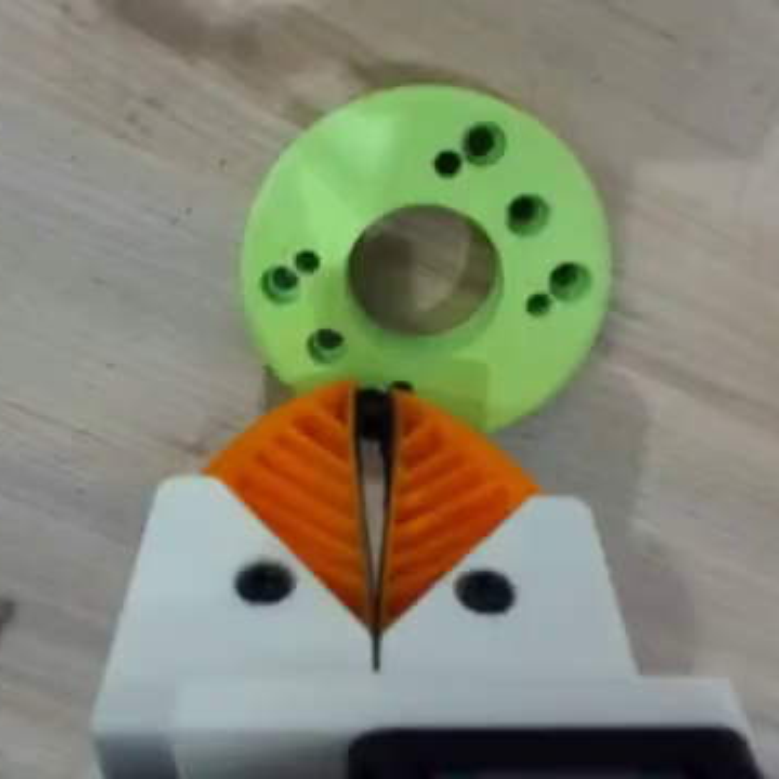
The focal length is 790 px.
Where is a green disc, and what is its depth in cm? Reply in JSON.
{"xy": [423, 143], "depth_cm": 18.4}
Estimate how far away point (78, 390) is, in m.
0.228
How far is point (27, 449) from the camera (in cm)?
23.6
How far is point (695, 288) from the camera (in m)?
0.211
